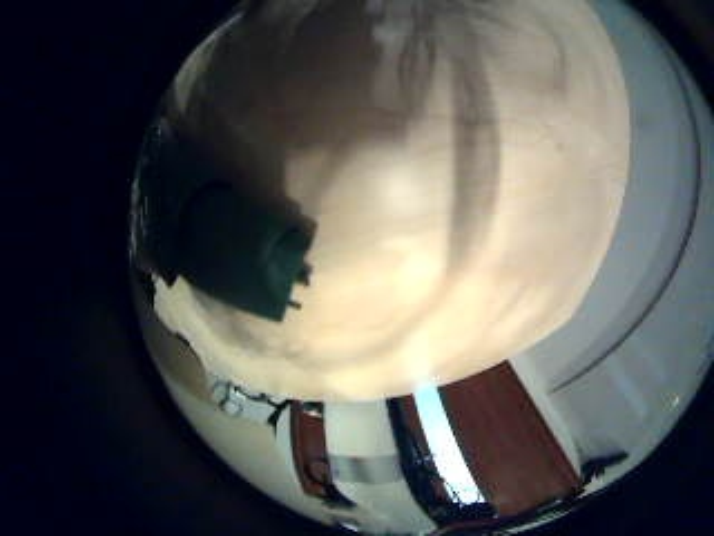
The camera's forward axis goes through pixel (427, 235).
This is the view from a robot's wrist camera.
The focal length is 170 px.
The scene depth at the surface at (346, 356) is 3.1 inches.
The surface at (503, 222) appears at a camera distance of 2.4 inches.
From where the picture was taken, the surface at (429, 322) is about 3.1 inches away.
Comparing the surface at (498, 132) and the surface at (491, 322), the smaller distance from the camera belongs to the surface at (498, 132).
